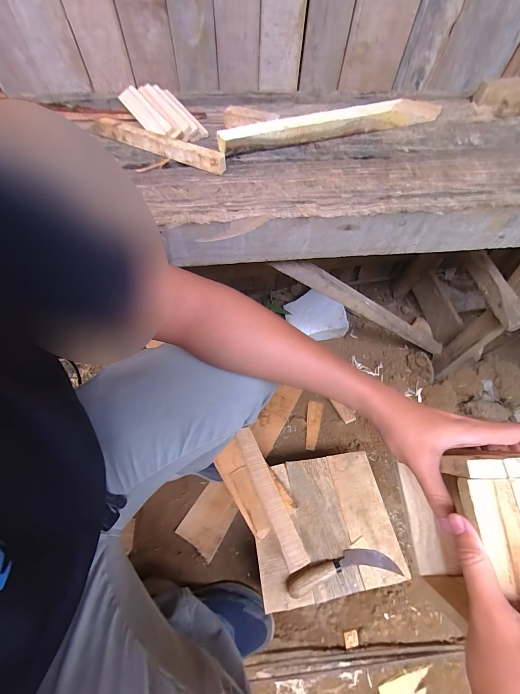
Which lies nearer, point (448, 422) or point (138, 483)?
point (448, 422)

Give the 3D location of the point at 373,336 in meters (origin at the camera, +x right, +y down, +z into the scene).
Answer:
(0.399, -0.038, 0.995)

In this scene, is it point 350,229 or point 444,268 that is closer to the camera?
point 350,229

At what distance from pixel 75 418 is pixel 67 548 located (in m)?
0.113

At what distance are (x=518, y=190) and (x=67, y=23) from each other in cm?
79.2

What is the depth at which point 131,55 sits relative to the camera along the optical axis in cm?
54.2

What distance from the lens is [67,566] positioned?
24.4 cm

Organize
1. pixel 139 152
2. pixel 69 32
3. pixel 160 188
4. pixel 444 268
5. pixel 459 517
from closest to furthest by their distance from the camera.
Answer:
pixel 459 517
pixel 160 188
pixel 139 152
pixel 69 32
pixel 444 268

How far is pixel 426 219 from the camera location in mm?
380

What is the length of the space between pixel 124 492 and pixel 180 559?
28.8 centimetres

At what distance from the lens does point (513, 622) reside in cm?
18.6

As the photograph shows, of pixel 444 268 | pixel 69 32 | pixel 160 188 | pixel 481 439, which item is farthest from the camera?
pixel 444 268

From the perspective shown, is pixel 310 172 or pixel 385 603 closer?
pixel 310 172

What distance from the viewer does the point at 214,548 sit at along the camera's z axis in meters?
0.585

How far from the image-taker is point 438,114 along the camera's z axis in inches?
19.04

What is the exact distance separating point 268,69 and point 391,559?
975 mm

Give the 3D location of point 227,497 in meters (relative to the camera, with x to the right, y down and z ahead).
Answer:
(-0.075, 0.347, 0.651)

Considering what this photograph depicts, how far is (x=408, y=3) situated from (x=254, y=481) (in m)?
0.897

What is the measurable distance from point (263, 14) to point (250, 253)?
18.38 inches

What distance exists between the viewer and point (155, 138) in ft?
1.261

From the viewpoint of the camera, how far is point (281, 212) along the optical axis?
1.159 feet

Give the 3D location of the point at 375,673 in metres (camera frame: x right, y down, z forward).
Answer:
(0.224, 0.631, 0.547)

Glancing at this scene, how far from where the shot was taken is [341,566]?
1.701 feet
